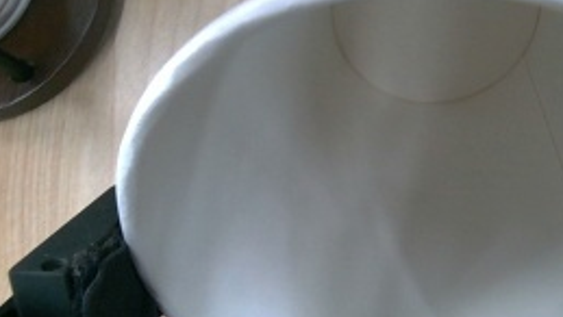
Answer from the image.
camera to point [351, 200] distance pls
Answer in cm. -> Looks like 10 cm.
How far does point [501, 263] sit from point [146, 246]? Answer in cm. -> Straight line: 7 cm.
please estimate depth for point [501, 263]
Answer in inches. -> About 3 in from the camera.
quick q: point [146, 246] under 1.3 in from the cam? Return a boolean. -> False
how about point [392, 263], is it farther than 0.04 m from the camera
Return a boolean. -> True
